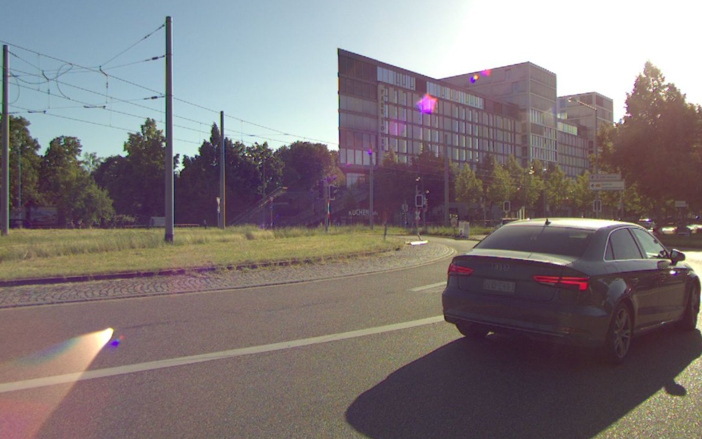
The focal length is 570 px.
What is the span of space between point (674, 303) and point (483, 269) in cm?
334

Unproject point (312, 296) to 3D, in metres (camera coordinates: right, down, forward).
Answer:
(-0.63, 1.16, 9.08)

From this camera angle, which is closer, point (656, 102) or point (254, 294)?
point (254, 294)

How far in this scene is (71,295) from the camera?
845 centimetres

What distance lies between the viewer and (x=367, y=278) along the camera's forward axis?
11.6 metres

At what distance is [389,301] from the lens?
8.95m

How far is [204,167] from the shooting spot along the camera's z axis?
66886mm

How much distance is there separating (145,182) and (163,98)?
1789 inches

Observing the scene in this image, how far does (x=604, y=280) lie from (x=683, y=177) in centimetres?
5142

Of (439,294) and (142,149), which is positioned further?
(142,149)

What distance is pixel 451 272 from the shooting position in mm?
5977

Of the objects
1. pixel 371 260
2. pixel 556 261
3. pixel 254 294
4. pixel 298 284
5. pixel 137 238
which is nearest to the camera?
pixel 556 261

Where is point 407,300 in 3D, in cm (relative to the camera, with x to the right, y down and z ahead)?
(85, 120, 896)

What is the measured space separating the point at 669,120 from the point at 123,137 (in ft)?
189

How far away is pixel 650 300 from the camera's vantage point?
682cm

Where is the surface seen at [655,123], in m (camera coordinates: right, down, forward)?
(25.76, -7.94, 51.41)

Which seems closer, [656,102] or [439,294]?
[439,294]

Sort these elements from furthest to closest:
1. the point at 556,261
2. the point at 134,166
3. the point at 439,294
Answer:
the point at 134,166 → the point at 439,294 → the point at 556,261

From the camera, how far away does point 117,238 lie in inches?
750

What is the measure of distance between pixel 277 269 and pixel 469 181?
66.0 metres

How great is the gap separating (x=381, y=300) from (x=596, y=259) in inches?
144

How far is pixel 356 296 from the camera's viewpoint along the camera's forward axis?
9.22m

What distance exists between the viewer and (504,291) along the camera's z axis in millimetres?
5422
